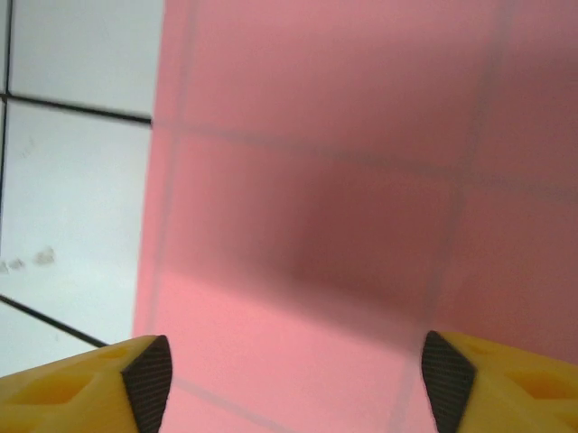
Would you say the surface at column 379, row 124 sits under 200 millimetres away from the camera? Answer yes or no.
Yes
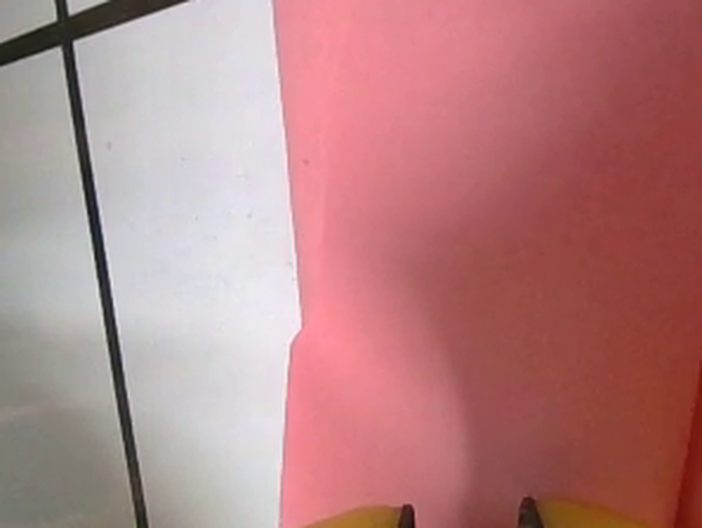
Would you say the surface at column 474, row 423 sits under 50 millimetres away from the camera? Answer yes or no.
No
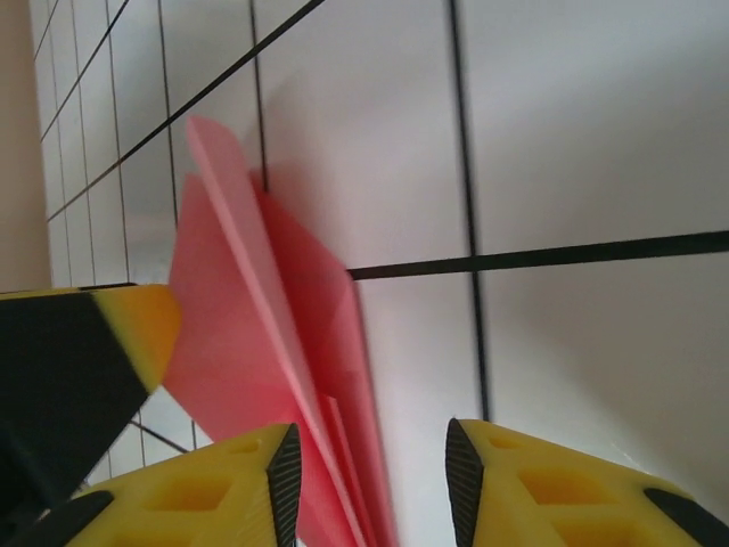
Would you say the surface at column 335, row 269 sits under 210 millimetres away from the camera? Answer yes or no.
Yes
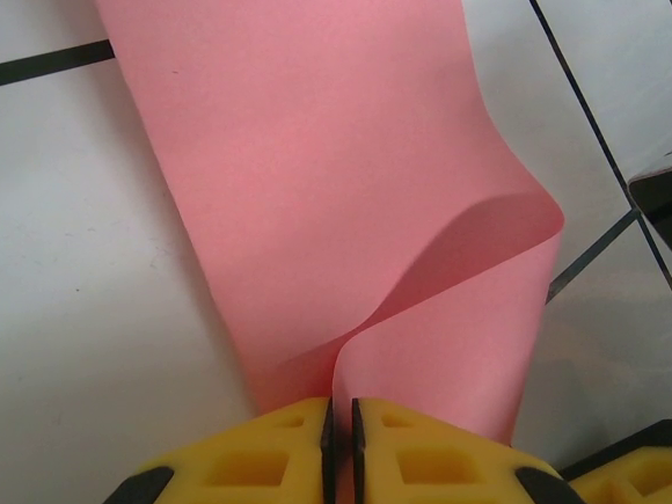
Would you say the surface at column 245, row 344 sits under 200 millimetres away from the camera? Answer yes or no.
Yes
